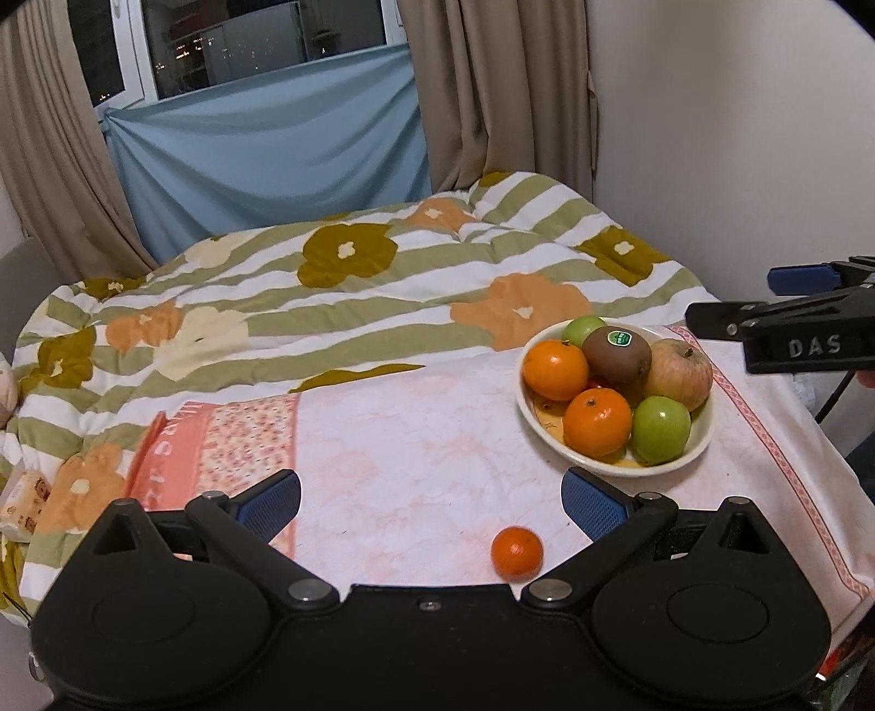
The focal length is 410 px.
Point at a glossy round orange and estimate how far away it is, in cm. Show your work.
Position in the image: (554, 366)
Edges: (548, 398), (563, 341)
Apparent size = √((563 − 548)² + (398 − 341)²) = 59 px
Actual size ≈ 5.2 cm
Distance from the camera = focal length × actual size ÷ apparent size = 410 × 5.2 ÷ 59 = 36.1 cm
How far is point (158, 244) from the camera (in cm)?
128.3
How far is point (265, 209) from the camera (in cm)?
134.9
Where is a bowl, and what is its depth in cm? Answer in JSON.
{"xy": [530, 408], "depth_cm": 35.2}
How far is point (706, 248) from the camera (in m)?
0.935
